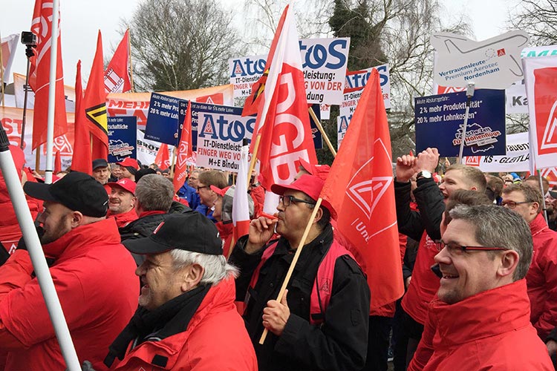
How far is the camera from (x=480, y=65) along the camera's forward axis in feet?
22.0

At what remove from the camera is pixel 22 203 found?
1.59 m

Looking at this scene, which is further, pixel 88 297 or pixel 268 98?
pixel 268 98

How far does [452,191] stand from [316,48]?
4209mm

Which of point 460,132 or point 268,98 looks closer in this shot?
point 268,98

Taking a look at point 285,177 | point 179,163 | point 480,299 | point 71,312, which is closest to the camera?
point 480,299

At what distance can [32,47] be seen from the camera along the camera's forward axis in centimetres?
531

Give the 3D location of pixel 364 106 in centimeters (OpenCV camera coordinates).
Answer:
(58, -53, 388)

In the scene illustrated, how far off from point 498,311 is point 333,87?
5.77 meters

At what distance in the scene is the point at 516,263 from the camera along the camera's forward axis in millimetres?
2240

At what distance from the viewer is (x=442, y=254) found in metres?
2.41

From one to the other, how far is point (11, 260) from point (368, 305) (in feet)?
6.05

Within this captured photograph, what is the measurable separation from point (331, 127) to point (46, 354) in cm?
2365

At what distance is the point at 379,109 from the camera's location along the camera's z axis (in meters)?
3.94

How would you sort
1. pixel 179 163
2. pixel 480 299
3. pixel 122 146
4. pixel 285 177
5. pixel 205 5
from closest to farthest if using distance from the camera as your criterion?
1. pixel 480 299
2. pixel 285 177
3. pixel 179 163
4. pixel 122 146
5. pixel 205 5

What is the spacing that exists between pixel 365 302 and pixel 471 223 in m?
0.89

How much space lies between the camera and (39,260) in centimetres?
164

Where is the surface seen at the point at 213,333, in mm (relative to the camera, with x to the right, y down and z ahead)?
(-251, 572, 2221)

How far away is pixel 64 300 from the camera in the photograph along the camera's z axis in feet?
8.57

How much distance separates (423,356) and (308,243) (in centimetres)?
88

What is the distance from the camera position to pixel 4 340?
8.30ft

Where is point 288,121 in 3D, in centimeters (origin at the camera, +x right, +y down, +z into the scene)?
(8, -54, 485)

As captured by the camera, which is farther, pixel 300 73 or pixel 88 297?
pixel 300 73
